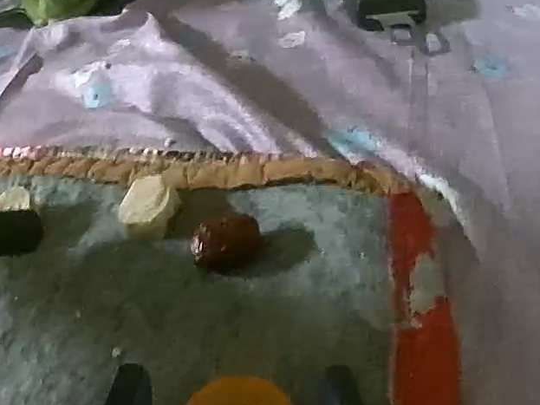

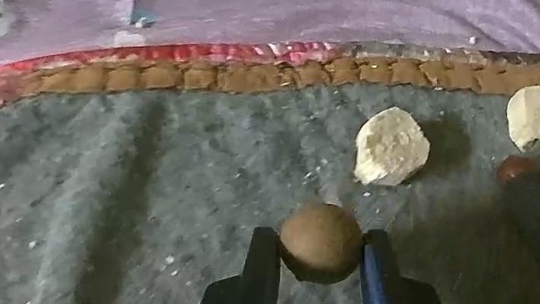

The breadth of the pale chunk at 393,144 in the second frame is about 0.028 m.
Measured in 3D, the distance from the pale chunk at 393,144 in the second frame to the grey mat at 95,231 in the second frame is 0.106 m.
